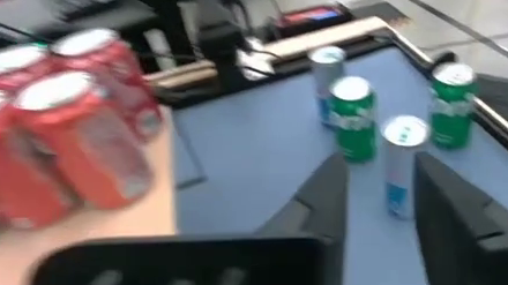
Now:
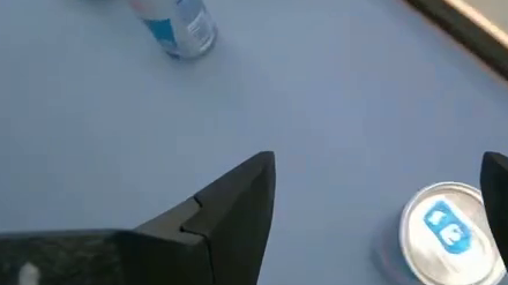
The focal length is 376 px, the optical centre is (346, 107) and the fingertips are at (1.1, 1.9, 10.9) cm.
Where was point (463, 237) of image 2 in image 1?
out of view
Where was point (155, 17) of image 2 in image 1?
[398, 185]
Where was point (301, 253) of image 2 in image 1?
out of view
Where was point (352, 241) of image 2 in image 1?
out of view
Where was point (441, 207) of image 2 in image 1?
out of view
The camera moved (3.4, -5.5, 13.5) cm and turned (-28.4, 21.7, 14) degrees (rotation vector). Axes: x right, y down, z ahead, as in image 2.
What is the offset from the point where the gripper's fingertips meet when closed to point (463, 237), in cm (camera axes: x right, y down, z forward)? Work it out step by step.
Same point in image 1: out of view, so can't triangulate
Depth by eye ≈ 17.5 cm
Right of the camera = (x - centre x) * depth / focal length = (463 - 346) * 17.5 / 376 = 5.4 cm
Down from the camera = (y - centre y) * depth / focal length = (237 - 107) * 17.5 / 376 = 6.1 cm
Offset = (right, down, depth) - fingertips = (5.4, 6.1, 17.5) - (1.1, 1.9, 10.9) = (4.3, 4.2, 6.6) cm
Between the fingers? no
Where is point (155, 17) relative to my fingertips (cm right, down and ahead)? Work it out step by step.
Same point in image 1: (398, 185)
Lens distortion: small
Corrected for the turn = (398, 185) rotated by (28.4, -21.7, -14) degrees = (245, -4)
Shift in x = 245 - 155 = 90 px
Pixels from centre = 245 - 346 = -101 px
Depth = (focal length * move right - pixels from centre * move ahead) / shift = (376 * 3.4 - (-101) * 13.5) / 90 = (1278.4 - (-1363.5)) / 90 = 2641.9 / 90 = 29.4 cm
Right of the camera ≈ -15.2 cm
Down from the camera ≈ -7.0 cm
Offset = (right, down, depth) - fingertips = (-15.2, -7.0, 29.4) - (1.1, 1.9, 10.9) = (-16.3, -8.9, 18.5) cm
Between the fingers? no
